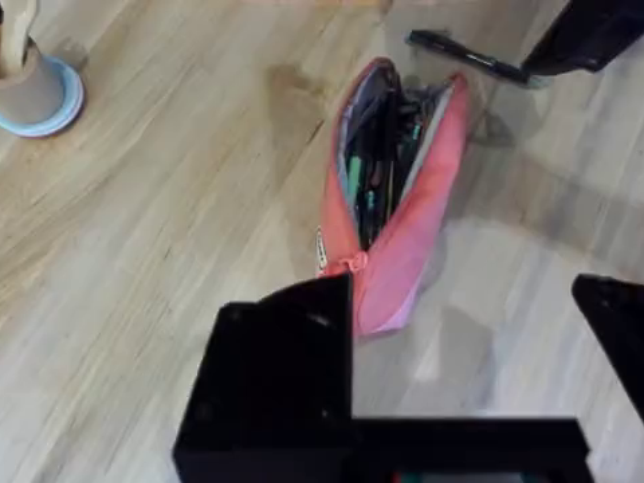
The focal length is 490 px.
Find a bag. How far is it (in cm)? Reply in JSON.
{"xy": [372, 248], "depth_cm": 34.1}
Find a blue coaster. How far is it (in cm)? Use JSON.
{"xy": [40, 129], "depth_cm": 43.0}
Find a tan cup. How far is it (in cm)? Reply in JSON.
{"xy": [26, 94], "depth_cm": 39.8}
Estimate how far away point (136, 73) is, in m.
0.466
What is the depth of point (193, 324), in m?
0.413
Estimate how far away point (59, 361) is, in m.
0.397
